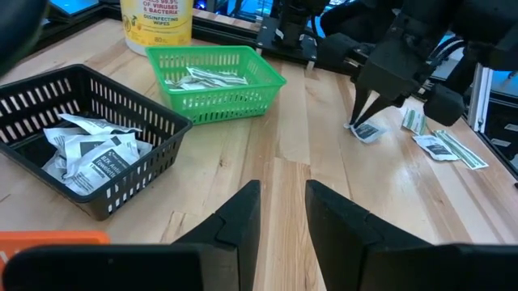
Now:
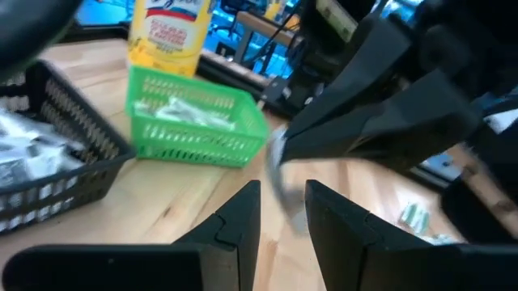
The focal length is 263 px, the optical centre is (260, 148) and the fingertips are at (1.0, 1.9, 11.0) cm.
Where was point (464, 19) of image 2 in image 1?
out of view
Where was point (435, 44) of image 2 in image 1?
out of view
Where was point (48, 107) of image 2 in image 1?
[97, 104]
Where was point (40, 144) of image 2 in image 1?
[117, 134]
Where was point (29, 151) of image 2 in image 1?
[113, 141]
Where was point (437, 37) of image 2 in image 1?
out of view
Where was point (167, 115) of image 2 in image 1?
[193, 84]
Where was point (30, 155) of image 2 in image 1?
[115, 144]
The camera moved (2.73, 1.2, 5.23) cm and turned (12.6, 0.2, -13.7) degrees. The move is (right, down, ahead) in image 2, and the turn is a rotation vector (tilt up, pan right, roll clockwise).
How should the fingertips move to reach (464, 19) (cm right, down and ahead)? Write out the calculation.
Match in image 1: out of view, so can't triangulate
Depth by eye ~ 11.4 cm
Right of the camera ~ 9.0 cm
Down from the camera ~ -5.6 cm
From the fingertips = (right, down, depth) - fingertips = (9.0, -5.6, 11.4) - (1.0, 1.9, 11.0) = (8.0, -7.5, 0.4) cm
Between the fingers? no
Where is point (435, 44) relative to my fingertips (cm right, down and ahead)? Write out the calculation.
Match in image 1: out of view, so can't triangulate
Depth by eye ~ 12.1 cm
Right of the camera ~ 8.2 cm
Down from the camera ~ -4.9 cm
From the fingertips = (right, down, depth) - fingertips = (8.2, -4.9, 12.1) - (1.0, 1.9, 11.0) = (7.2, -6.8, 1.1) cm
Between the fingers? no
